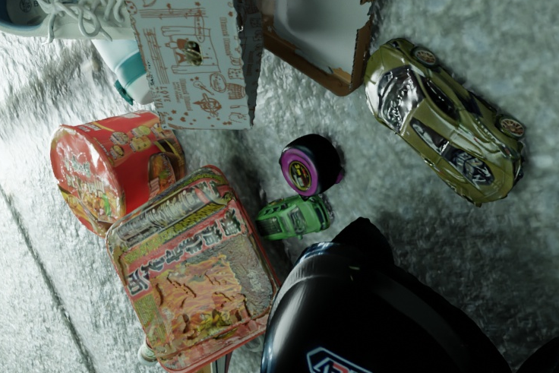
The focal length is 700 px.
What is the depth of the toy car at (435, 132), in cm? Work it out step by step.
Edges: (368, 60), (519, 181)
Actual span ≈ 15.1 cm
Span in pixels = √((519 - 368)² + (181 - 60)²) = 193 px
Distance = focal length × actual span / span in pixels = 700 × 15.1 / 193 = 54.8 cm
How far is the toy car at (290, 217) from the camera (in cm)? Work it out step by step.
Edges: (257, 225), (331, 207)
Actual span ≈ 7.8 cm
Span in pixels = √((331 - 257)² + (225 - 207)²) = 76 px
Distance = focal length × actual span / span in pixels = 700 × 7.8 / 76 = 71.8 cm
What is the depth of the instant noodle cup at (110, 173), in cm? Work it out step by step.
Edges: (70, 209), (172, 131)
Actual span ≈ 15.2 cm
Span in pixels = √((172 - 70)² + (209 - 131)²) = 128 px
Distance = focal length × actual span / span in pixels = 700 × 15.2 / 128 = 83.1 cm
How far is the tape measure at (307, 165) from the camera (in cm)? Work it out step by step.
Edges: (284, 178), (338, 151)
Actual span ≈ 5.7 cm
Span in pixels = √((338 - 284)² + (178 - 151)²) = 60 px
Distance = focal length × actual span / span in pixels = 700 × 5.7 / 60 = 66.5 cm
